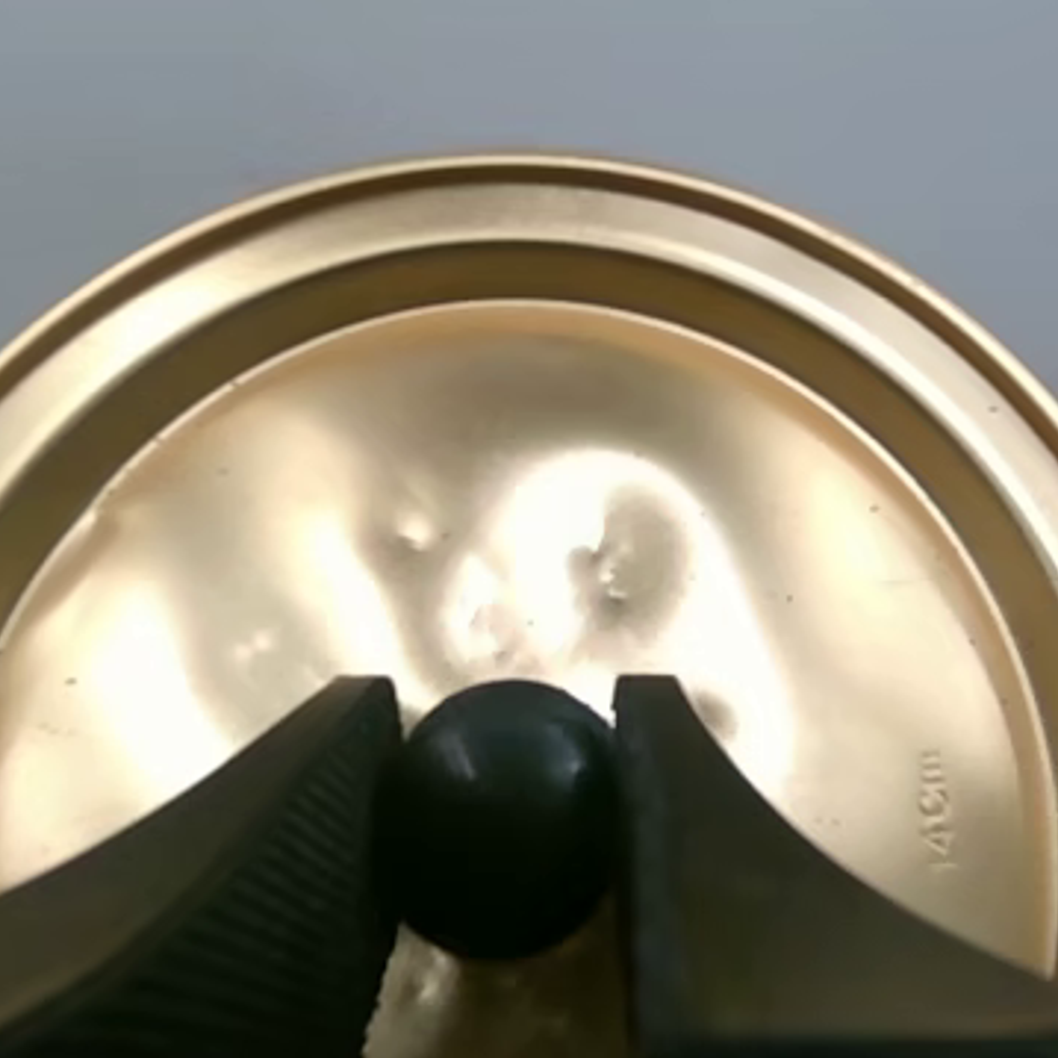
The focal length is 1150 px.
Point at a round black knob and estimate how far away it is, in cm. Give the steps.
Pixel: (508, 820)
Edge pixels: (499, 685), (499, 959)
Span in the image = 959 - 685 = 274 px
Real span ≈ 2.7 cm
Distance from the camera = focal length · real span / span in the image = 1150 · 2.7 / 274 = 11.3 cm
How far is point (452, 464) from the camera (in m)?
0.149
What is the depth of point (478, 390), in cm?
15.2
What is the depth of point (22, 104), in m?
0.292
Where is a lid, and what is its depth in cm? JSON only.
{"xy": [847, 620], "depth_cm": 14.5}
